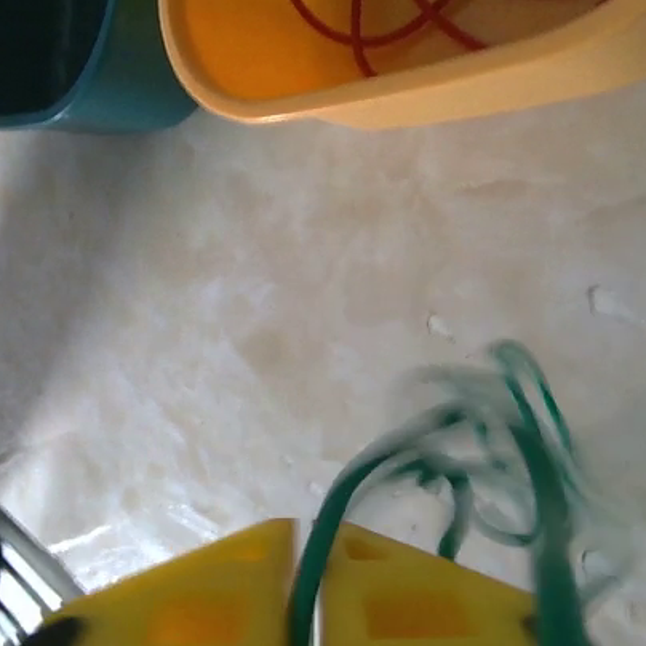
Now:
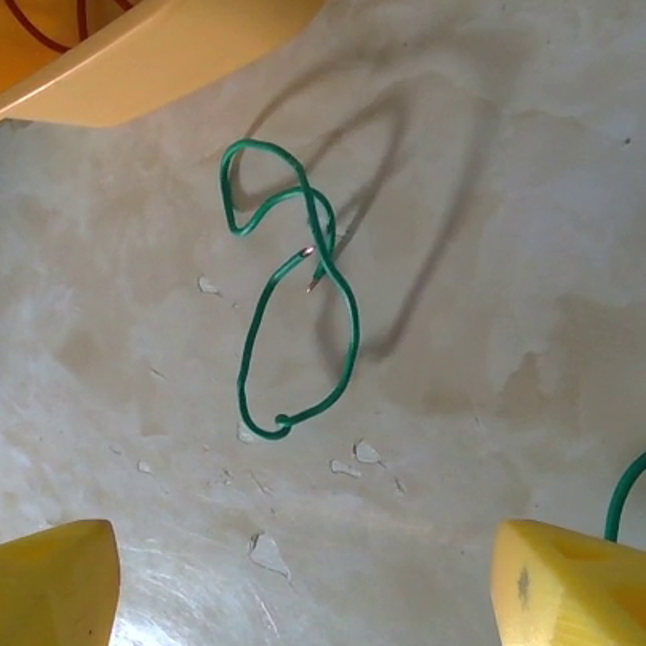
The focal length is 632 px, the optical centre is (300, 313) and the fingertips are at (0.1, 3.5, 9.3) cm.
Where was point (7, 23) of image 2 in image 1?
out of view
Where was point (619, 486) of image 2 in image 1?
out of view
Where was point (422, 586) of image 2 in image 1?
out of view
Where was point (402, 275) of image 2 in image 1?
out of view
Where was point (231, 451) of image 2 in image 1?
[424, 506]
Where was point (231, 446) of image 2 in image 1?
[425, 502]
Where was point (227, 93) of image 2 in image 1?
[519, 125]
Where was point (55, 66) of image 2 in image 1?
[374, 84]
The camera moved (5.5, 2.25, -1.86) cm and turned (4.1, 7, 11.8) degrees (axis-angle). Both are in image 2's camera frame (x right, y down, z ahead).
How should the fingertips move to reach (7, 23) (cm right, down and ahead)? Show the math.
In image 1: out of view, so can't triangulate
Estimated depth ≈ 23.8 cm
Right of the camera ≈ -11.2 cm
Down from the camera ≈ -11.1 cm
From the fingertips = (right, down, depth) − fingertips = (-11.2, -11.1, 23.8) − (0.1, 3.5, 9.3) = (-11.3, -14.6, 14.5) cm
Between the fingers? no
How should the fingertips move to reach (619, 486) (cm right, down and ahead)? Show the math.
In image 1: out of view, so can't triangulate
Estimated depth ≈ 15.6 cm
Right of the camera = (x − centre x) × depth ÷ focal length = (619 − 300) × 15.6 ÷ 632 = 7.9 cm
Down from the camera = (y − centre y) × depth ÷ focal length = (486 − 313) × 15.6 ÷ 632 = 4.3 cm
From the fingertips = (right, down, depth) − fingertips = (7.9, 4.3, 15.6) − (0.1, 3.5, 9.3) = (7.8, 0.8, 6.3) cm
Between the fingers? no
